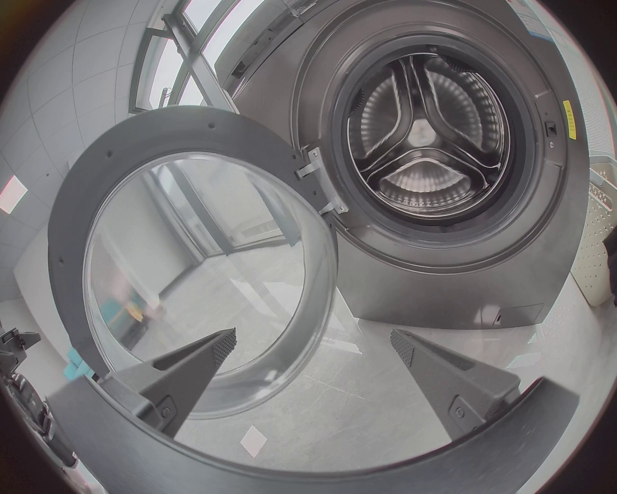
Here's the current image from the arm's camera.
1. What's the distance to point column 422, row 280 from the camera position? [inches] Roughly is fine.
The depth is 11 inches.
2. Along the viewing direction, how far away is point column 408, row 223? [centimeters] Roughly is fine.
Its depth is about 28 centimeters.
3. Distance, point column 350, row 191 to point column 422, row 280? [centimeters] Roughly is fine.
Straight line: 23 centimeters.
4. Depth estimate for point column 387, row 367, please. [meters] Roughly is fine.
I'd estimate 0.37 meters.
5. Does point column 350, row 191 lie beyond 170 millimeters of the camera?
yes
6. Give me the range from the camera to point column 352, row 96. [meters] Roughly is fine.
Estimated at 0.18 meters.
